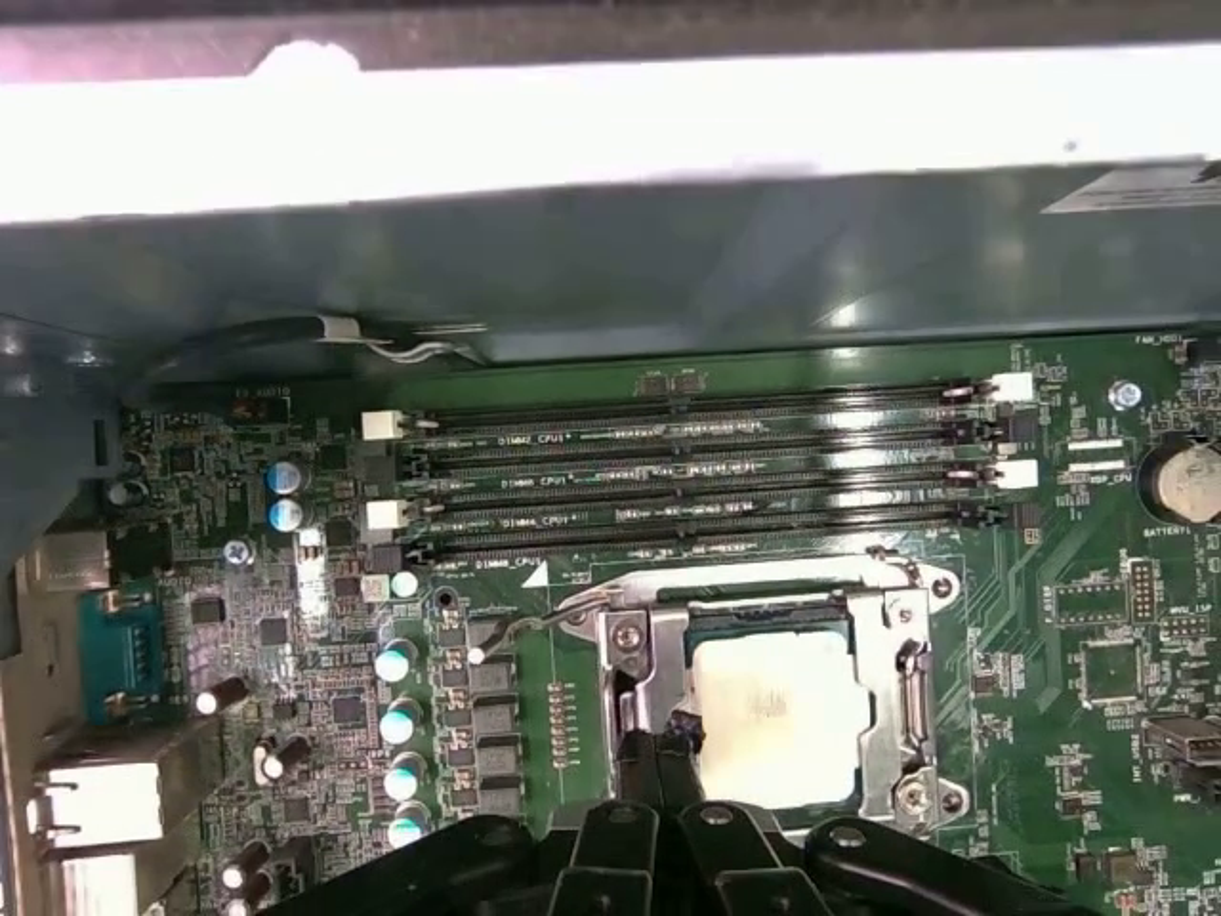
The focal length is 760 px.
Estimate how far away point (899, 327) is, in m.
0.17
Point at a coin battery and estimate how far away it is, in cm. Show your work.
Location: (1183, 479)
Endpoints: (1178, 434), (1178, 523)
Apparent span = 523 - 434 = 89 px
Real span ≈ 2.3 cm
Depth = focal length · real span / apparent span = 760 · 2.3 / 89 = 19.6 cm
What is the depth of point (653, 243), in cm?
10.2
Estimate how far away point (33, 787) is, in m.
0.16
